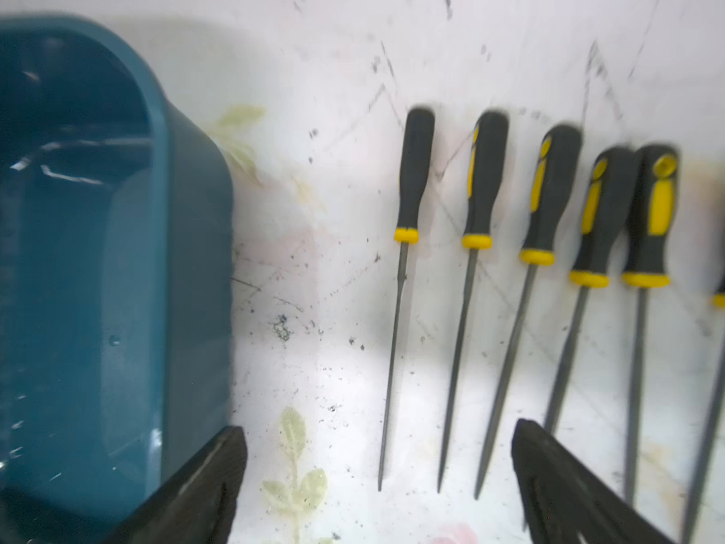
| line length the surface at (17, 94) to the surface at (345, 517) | 0.25 m. |
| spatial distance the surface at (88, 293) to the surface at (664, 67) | 0.33 m. |
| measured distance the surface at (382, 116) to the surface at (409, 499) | 0.19 m. |
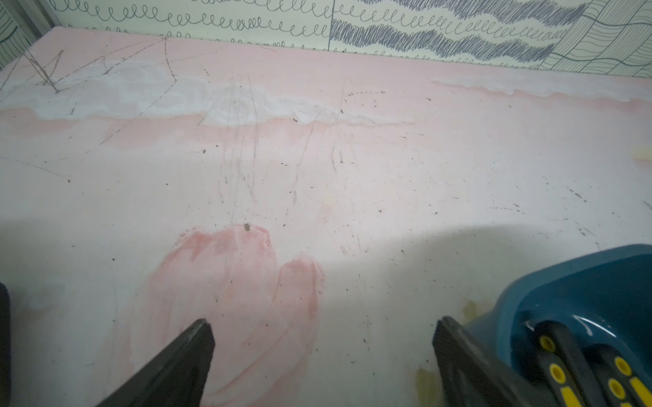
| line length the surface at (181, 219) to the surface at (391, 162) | 0.19 m. |
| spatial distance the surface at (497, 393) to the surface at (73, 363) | 0.19 m. |
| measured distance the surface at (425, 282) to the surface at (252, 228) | 0.13 m. |
